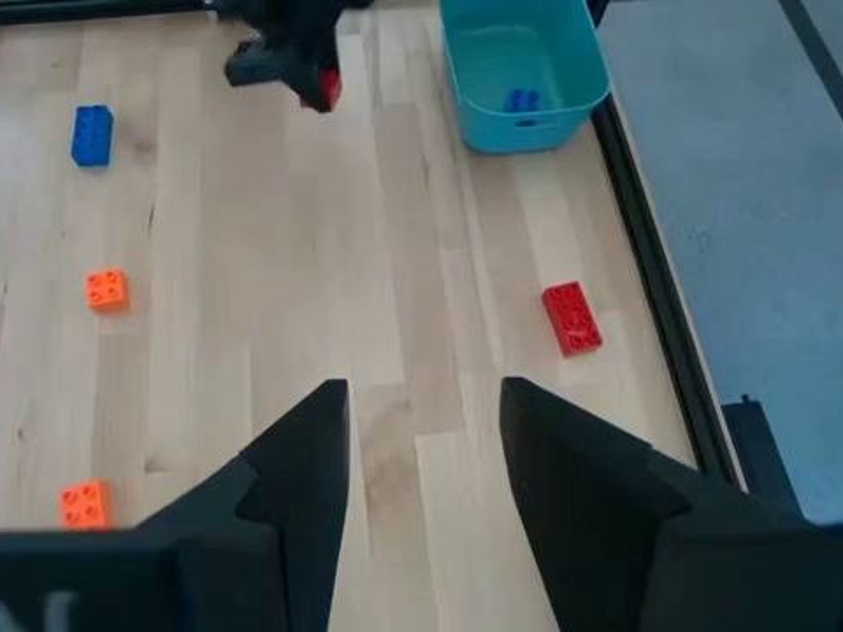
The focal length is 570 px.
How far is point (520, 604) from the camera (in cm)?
45.6
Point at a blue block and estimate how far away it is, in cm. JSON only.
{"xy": [90, 148], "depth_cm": 59.4}
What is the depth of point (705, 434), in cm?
49.2
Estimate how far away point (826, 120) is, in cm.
162.9
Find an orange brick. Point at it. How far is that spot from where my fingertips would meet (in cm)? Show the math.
Where the fingertips would meet: pixel (425, 412), depth ≈ 10.9 cm
Orange brick: pixel (83, 497), depth ≈ 46.4 cm
Forward = object depth − fingertip depth = 46.4 − 10.9 = 35.5 cm
Right of the fingertips ≈ -24.6 cm
Down from the fingertips ≈ 13.1 cm
Total distance = √(forward² + right² + down²) = √(35.5² + (-24.6)² + 13.1²) = 45.1 cm
